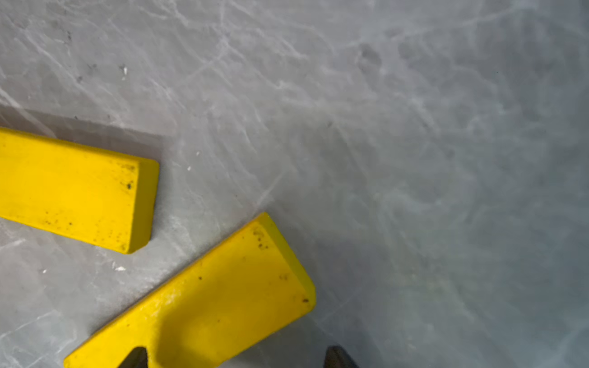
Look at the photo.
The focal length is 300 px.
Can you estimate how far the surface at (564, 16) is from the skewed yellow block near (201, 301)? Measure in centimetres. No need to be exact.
About 13 cm

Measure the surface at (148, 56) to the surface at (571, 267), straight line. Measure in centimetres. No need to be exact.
About 15 cm

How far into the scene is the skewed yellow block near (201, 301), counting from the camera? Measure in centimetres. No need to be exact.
About 9 cm

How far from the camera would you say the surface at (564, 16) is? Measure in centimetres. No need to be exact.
About 10 cm

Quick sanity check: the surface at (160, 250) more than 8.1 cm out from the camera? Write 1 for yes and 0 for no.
1

